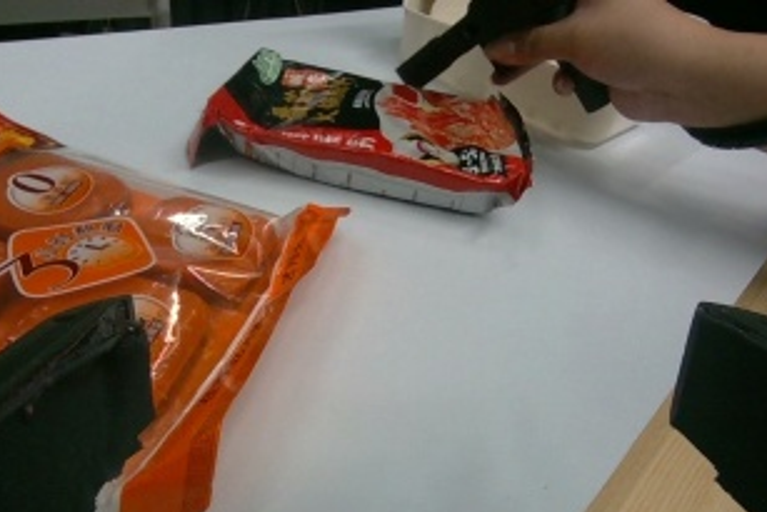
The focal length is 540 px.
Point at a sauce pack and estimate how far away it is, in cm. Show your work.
Pixel: (366, 128)
Opposite edges: (211, 99), (531, 164)
Size in pixels = sqrt((531 - 211)**2 + (164 - 99)**2) = 327 px
Physical size ~ 19.3 cm
Distance from the camera = focal length * physical size / size in pixels = 540 * 19.3 / 327 = 31.9 cm
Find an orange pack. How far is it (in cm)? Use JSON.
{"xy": [56, 251], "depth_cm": 21.2}
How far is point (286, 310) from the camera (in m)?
0.240
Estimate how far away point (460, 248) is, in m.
0.300
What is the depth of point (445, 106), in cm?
36.9
